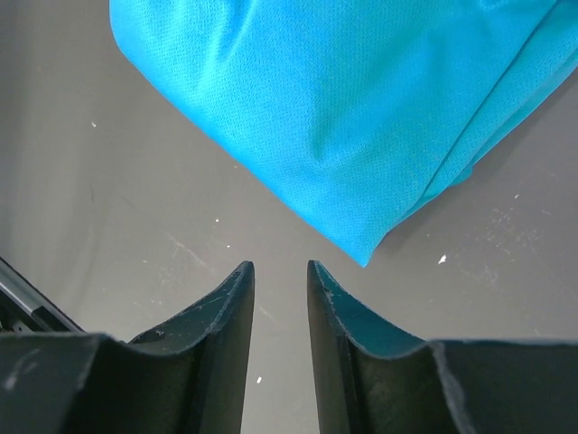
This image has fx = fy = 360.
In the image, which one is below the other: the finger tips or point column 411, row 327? Point column 411, row 327.
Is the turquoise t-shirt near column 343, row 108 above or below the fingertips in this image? Above.
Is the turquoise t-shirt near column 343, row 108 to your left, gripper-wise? Nope.
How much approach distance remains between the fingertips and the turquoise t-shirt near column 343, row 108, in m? 0.061
